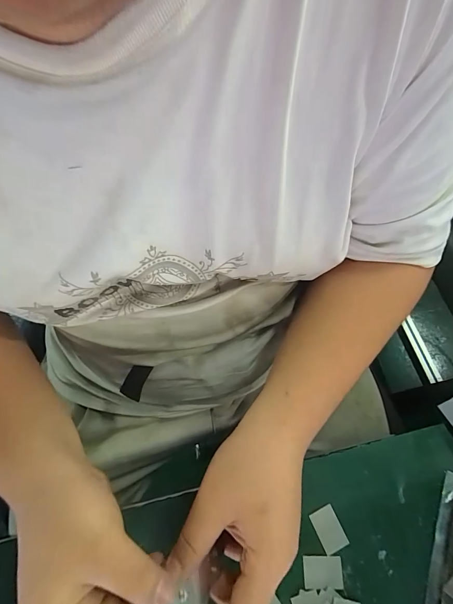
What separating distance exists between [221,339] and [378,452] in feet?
0.614

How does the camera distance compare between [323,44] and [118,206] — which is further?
[118,206]

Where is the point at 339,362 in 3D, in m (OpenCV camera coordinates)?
(0.087, 0.046, 0.239)

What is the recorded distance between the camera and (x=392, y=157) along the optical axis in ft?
0.648

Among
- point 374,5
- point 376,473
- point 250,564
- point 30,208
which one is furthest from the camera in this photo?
point 376,473

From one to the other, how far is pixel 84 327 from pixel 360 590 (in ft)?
1.044

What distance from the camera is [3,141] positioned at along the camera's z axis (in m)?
0.151

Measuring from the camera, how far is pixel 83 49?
0.420 ft

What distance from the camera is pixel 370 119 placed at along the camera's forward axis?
167 mm

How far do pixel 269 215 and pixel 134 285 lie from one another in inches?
5.14

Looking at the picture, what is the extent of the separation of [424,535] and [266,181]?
1.066ft

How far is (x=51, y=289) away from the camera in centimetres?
21.2

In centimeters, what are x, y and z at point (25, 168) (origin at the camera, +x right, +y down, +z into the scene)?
(-10.4, -6.9, 16.0)

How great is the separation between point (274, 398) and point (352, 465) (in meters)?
0.127

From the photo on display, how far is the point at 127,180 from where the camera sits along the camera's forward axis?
0.170 meters

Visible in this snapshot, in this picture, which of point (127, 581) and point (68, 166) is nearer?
point (68, 166)

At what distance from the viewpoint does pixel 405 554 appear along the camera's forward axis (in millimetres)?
266

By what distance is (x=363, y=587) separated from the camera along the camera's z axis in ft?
0.834

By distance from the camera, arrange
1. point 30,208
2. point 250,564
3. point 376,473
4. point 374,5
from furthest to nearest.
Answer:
point 376,473 → point 250,564 → point 30,208 → point 374,5

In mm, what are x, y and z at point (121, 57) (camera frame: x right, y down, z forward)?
(-45, -104, 132)

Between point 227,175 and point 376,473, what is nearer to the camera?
point 227,175

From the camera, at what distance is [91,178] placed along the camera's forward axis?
167 mm

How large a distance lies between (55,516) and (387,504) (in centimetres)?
27.1
